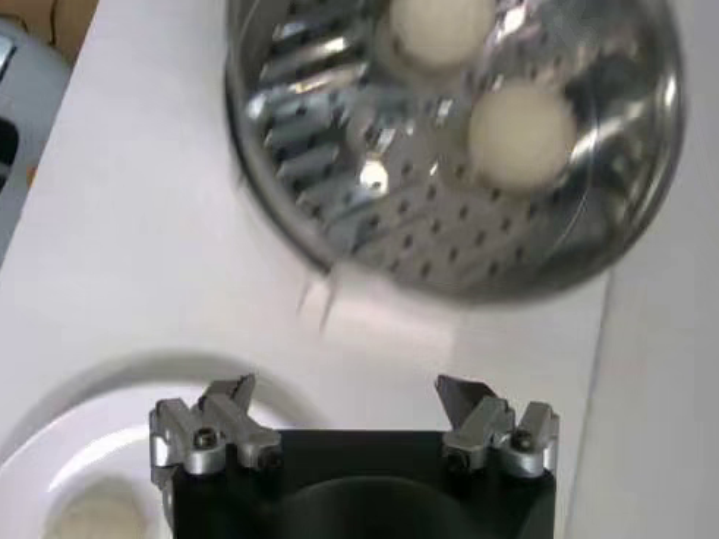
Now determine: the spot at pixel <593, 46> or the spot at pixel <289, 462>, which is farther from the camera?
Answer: spot at pixel <593, 46>
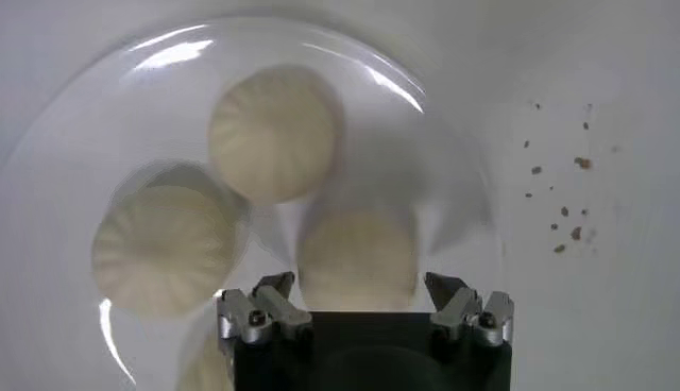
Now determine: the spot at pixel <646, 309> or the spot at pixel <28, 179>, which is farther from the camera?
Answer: spot at pixel <646, 309>
